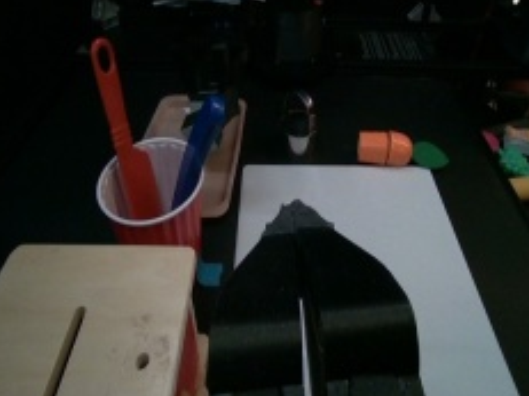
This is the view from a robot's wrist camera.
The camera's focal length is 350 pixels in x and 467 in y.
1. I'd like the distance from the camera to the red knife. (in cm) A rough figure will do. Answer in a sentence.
The depth is 28cm.
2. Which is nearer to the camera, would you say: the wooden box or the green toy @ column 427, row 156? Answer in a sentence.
It's the wooden box.
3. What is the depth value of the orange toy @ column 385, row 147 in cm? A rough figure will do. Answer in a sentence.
The camera is 42cm from the orange toy @ column 385, row 147.
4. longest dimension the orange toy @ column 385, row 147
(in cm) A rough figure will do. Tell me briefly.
6cm or so.
